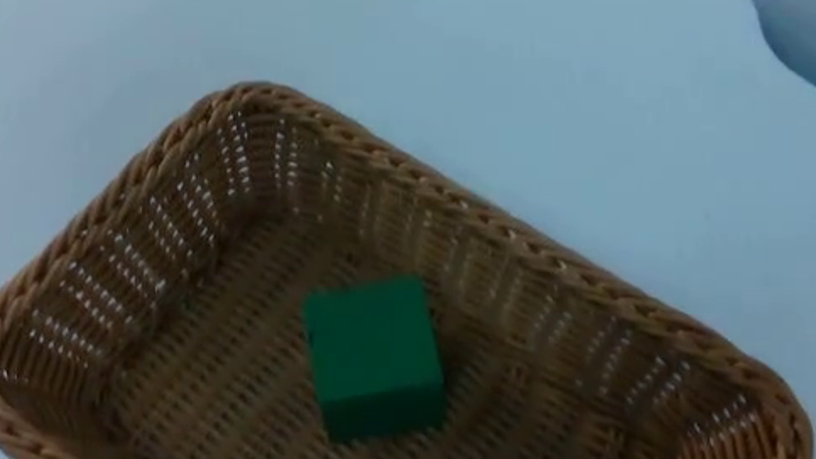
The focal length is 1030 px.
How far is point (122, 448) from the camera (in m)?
0.439
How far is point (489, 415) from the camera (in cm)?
44.2
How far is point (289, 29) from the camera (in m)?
0.550
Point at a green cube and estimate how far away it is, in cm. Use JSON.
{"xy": [377, 372], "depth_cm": 39.7}
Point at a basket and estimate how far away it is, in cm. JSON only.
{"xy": [137, 368], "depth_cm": 45.5}
